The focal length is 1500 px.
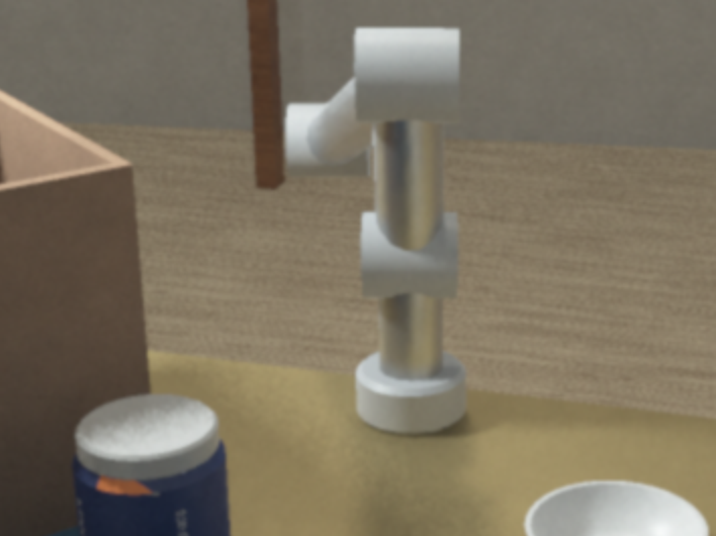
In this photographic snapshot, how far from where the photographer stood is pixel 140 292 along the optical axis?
899mm

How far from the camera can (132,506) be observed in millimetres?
802

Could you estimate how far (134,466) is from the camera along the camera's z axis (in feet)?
2.615

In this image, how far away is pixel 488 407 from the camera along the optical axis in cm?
105.8

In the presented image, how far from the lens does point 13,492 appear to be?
2.927 feet

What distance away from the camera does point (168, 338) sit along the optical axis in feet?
9.618

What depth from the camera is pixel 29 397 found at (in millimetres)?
879

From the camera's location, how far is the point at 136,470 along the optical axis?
79.8 centimetres
